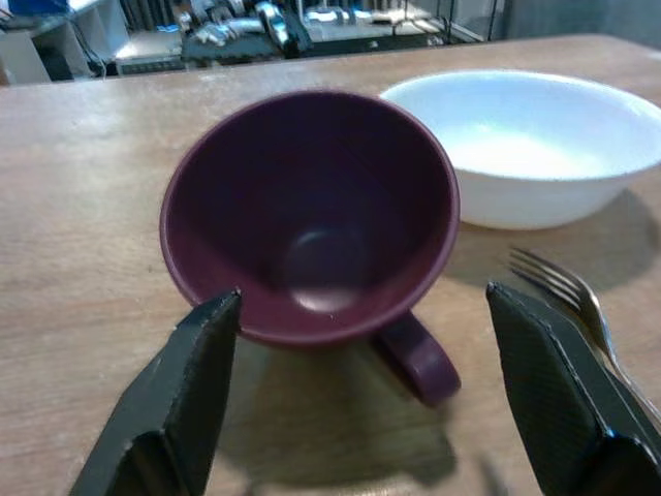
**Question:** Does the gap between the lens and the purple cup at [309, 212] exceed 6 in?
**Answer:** yes

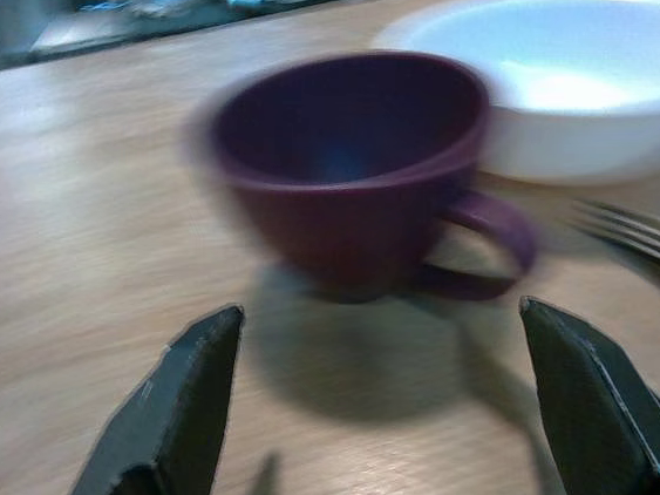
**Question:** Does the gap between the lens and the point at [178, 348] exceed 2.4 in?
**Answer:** yes

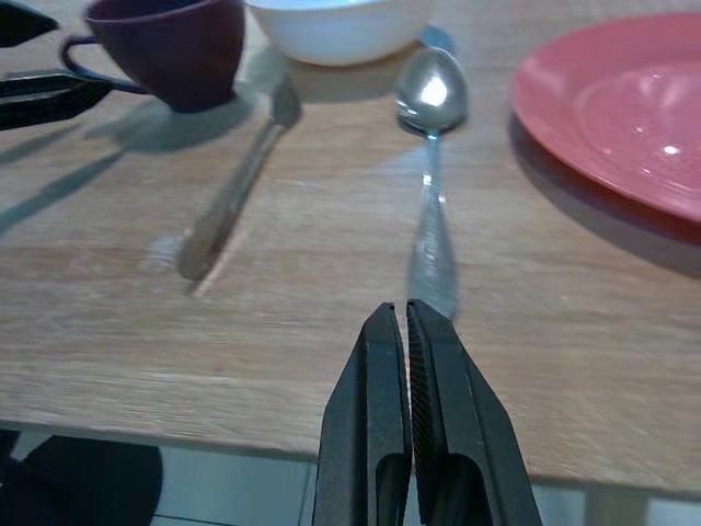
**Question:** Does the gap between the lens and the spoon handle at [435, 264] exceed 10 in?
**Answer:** no

